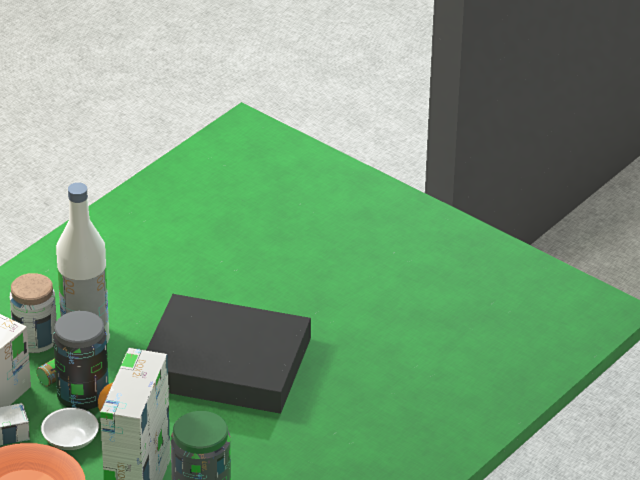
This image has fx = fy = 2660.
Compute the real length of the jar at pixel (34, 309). 13 centimeters
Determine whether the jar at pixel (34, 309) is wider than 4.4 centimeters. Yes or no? yes
